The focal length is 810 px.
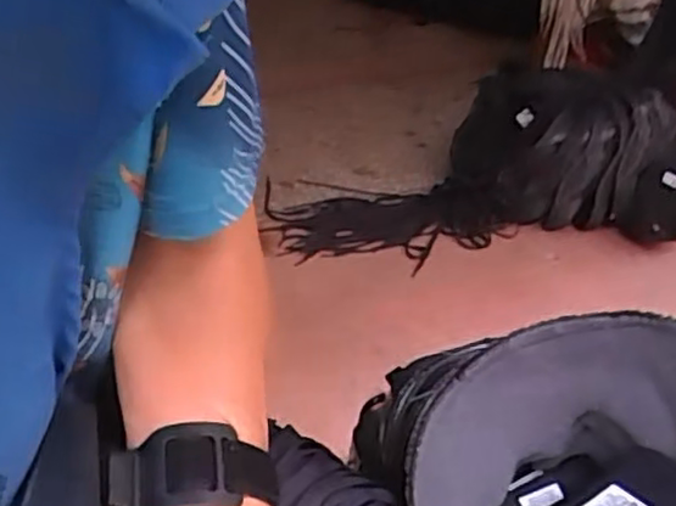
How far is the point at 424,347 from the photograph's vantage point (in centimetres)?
114.4

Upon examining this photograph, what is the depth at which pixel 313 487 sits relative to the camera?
0.37m

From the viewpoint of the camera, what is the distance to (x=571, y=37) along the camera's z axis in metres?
1.89

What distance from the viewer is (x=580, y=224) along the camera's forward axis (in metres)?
1.47

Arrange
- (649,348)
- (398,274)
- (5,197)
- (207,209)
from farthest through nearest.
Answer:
(398,274)
(649,348)
(207,209)
(5,197)

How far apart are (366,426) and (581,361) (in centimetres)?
27.1

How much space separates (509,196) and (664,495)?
1060 mm

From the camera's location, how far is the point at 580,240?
4.718 ft

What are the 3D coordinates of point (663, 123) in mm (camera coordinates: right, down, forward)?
(556, -222, 1421)

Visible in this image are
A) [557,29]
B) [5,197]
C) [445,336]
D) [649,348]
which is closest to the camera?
[5,197]

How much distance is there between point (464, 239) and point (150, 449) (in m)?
1.12

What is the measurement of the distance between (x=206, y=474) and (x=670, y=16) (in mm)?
1688

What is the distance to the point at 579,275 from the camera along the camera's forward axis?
135.9cm

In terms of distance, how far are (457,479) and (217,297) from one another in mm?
166

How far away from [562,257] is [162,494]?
3.871 feet

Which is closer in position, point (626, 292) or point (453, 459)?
point (453, 459)

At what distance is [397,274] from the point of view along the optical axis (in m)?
1.28

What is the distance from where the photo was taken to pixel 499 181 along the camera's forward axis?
1.45 m

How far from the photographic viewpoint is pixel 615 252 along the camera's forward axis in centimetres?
140.4

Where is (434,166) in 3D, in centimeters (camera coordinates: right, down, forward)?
(20.5, -18.6, 174.7)

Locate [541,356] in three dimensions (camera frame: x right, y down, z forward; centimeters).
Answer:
(10.6, 5.5, 43.2)

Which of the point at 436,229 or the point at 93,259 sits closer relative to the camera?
the point at 93,259
